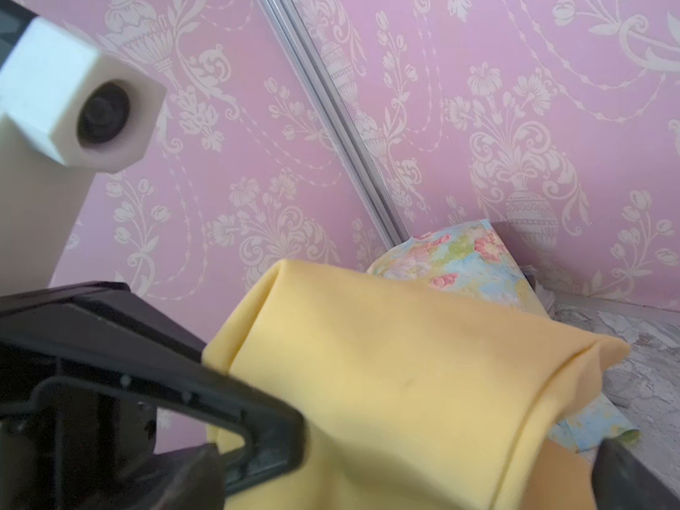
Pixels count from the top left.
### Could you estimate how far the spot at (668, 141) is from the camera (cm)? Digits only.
34.7

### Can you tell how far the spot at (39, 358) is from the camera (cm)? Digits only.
11.8

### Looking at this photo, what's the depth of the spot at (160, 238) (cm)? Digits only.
63.9

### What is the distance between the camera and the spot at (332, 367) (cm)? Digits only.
11.3

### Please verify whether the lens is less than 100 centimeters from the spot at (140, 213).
yes

